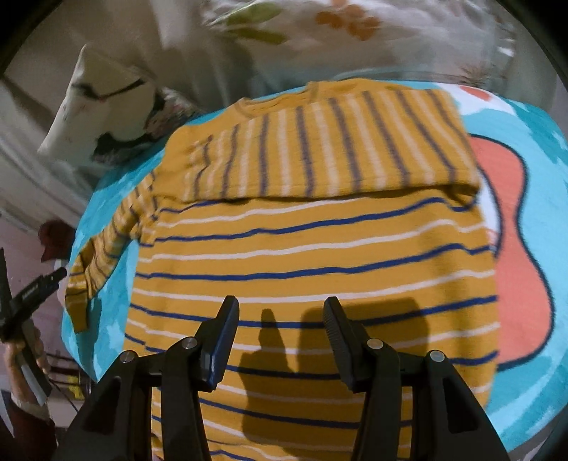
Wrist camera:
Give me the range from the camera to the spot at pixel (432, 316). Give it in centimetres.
13.1cm
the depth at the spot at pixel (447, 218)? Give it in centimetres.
14.4cm
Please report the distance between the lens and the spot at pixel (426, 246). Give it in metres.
0.149m
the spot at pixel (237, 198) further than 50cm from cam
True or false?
false
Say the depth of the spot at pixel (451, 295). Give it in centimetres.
12.7cm
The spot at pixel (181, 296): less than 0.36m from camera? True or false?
true
